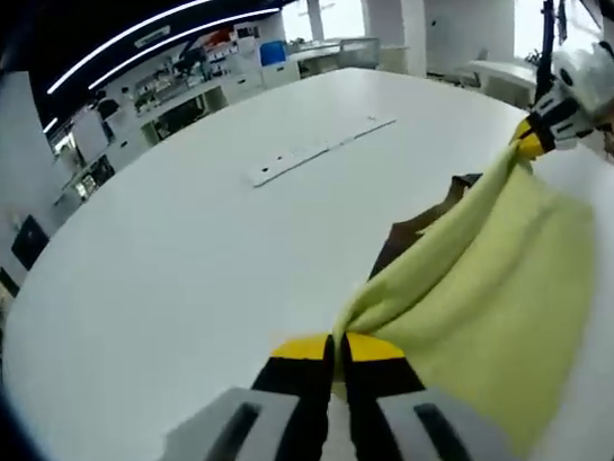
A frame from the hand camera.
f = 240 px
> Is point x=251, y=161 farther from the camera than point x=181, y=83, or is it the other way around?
That's point x=181, y=83.
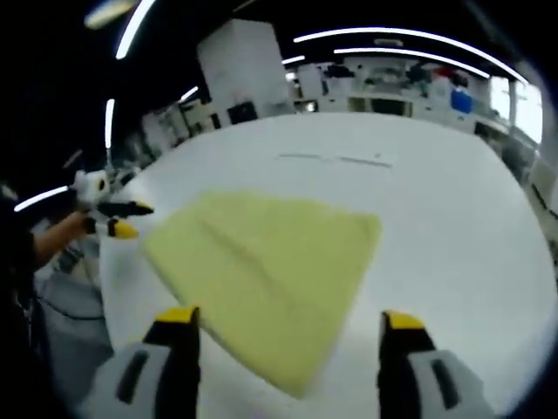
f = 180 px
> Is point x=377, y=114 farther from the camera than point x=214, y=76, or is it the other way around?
That's point x=214, y=76.
